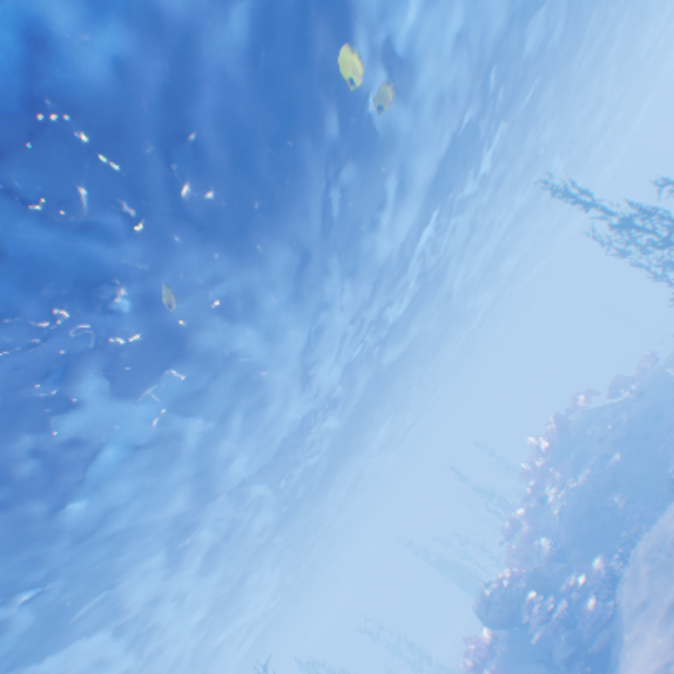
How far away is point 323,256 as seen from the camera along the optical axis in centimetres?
1658

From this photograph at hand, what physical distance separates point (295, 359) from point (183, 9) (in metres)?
11.9

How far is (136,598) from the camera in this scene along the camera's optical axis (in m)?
18.7

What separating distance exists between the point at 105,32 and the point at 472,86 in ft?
46.6

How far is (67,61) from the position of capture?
24.6 feet

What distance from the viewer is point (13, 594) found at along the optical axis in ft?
41.7

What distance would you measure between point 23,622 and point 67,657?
13.4ft

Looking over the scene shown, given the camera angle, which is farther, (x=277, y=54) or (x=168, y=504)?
(x=168, y=504)

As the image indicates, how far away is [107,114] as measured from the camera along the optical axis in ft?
27.4

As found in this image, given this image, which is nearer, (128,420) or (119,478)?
(128,420)

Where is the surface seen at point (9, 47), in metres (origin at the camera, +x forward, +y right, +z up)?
(6.85, -3.93, 3.45)

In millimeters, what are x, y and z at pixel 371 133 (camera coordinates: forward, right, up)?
(15079, 917, 5373)

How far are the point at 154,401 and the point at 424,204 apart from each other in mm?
12707

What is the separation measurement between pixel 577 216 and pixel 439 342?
34.1 meters

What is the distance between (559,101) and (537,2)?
35.1ft

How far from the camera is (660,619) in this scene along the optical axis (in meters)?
11.7

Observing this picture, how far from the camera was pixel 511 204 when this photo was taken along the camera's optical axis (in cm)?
3280

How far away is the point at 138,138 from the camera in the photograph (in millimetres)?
9044

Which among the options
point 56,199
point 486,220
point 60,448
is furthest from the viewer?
point 486,220

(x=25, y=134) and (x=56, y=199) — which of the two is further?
(x=56, y=199)

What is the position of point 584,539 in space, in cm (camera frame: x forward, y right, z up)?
(1988, 895, -736)

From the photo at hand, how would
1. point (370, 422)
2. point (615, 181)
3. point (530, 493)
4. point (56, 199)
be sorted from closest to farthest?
point (56, 199)
point (530, 493)
point (370, 422)
point (615, 181)

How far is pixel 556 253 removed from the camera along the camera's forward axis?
6464 centimetres
